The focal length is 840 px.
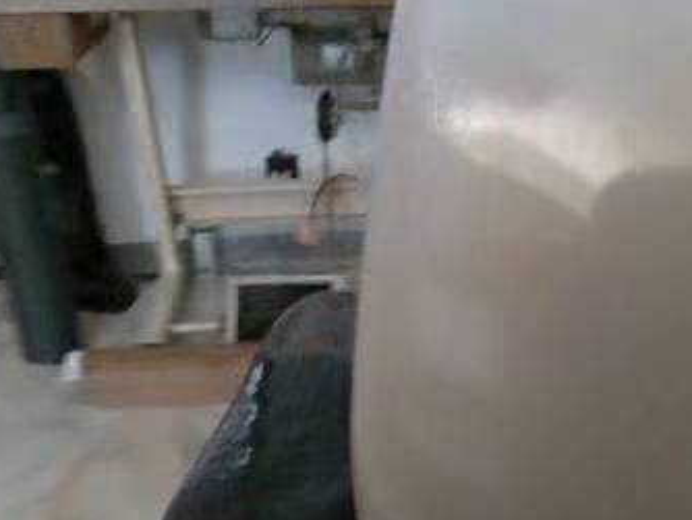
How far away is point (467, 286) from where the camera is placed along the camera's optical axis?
0.067 m

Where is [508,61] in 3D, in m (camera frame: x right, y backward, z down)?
(0.011, -0.059, -0.014)

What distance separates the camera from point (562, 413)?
0.228ft

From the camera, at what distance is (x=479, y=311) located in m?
0.067

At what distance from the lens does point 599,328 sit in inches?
2.53

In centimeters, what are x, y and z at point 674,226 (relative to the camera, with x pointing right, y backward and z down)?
(2.3, -5.9, -0.2)

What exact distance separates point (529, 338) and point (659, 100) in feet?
0.069

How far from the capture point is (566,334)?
0.065 metres

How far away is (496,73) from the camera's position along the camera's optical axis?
0.197ft

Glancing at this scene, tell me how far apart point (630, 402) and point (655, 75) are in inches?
1.12

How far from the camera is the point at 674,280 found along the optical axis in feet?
0.201

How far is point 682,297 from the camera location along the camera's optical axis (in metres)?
0.062

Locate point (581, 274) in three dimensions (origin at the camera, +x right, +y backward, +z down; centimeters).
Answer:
(1.7, -6.2, 0.1)

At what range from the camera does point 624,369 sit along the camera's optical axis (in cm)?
6.7
